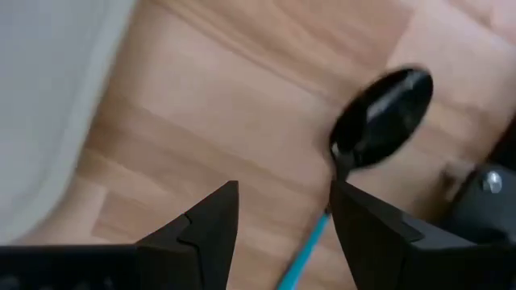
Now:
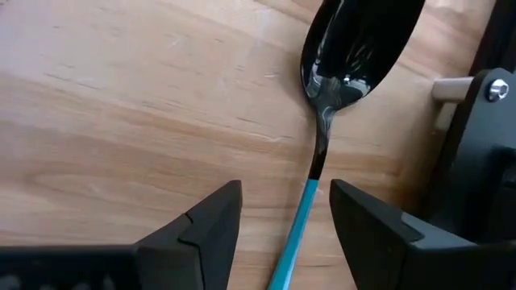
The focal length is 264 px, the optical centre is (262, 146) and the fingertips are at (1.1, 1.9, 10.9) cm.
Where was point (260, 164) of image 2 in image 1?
[290, 196]
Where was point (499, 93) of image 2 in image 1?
[491, 187]
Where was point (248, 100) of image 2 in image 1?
[290, 153]
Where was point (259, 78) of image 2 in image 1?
[300, 141]
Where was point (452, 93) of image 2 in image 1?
[459, 174]
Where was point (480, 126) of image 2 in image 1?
[475, 208]
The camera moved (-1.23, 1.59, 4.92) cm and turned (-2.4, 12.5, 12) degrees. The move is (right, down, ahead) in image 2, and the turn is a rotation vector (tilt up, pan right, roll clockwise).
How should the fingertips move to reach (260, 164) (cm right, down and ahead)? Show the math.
Same point in image 1: (290, 196)
Lens distortion: small
Corrected for the turn = (290, 196) rotated by (2.4, -12.5, -12) degrees = (241, 184)
Shift in y = 184 - 164 = 20 px
Pixels from centre = 184 - 146 = 38 px
Depth = (focal length × move down - pixels from centre × move ahead) / shift = (264 × 1.59 - 38 × 4.92) / 20 = (419.76 - 186.96) / 20 = 232.8 / 20 = 11.6 cm
Right of the camera = (x - centre x) × depth / focal length = (260 - 262) × 11.6 / 264 = -0.1 cm
Down from the camera = (y - centre y) × depth / focal length = (164 - 146) × 11.6 / 264 = 0.8 cm
From the fingertips = (right, down, depth) - fingertips = (-0.1, 0.8, 11.6) - (1.1, 1.9, 10.9) = (-1.2, -1.1, 0.7) cm
If I closed now, would that point be between the fingertips? maybe
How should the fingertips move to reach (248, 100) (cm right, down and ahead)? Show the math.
Same point in image 1: (290, 153)
Lens distortion: small
Corrected for the turn = (290, 153) rotated by (2.4, -12.5, -12) degrees = (232, 142)
Shift in y = 142 - 100 = 42 px
Pixels from centre = 142 - 146 = -4 px
Depth = (focal length × move down - pixels from centre × move ahead) / shift = (264 × 1.59 - (-4) × 4.92) / 42 = (419.76 - (-19.68)) / 42 = 439.44 / 42 = 10.5 cm
Right of the camera = (x - centre x) × depth / focal length = (248 - 262) × 10.5 / 264 = -0.6 cm
Down from the camera = (y - centre y) × depth / focal length = (100 - 146) × 10.5 / 264 = -1.8 cm
From the fingertips = (right, down, depth) - fingertips = (-0.6, -1.8, 10.5) - (1.1, 1.9, 10.9) = (-1.7, -3.7, -0.4) cm
If I closed now, would that point be between the fingertips? no
